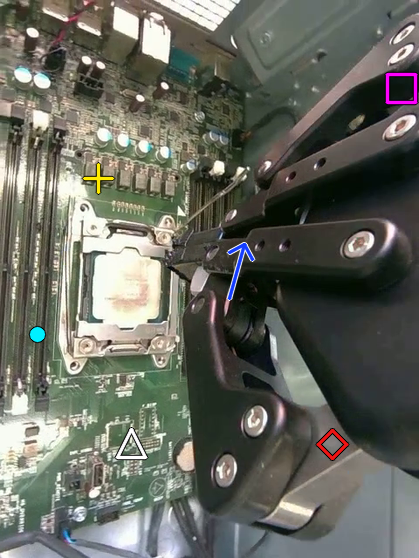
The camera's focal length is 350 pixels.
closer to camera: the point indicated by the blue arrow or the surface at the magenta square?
The surface at the magenta square.
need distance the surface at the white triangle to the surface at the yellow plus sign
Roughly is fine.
About 17 cm.
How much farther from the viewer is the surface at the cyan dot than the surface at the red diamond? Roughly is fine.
About 13 cm.
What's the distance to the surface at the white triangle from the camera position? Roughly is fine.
About 22 cm.
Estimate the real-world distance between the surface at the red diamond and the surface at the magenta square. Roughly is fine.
About 8 cm.
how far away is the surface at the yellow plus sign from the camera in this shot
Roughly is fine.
About 21 cm.
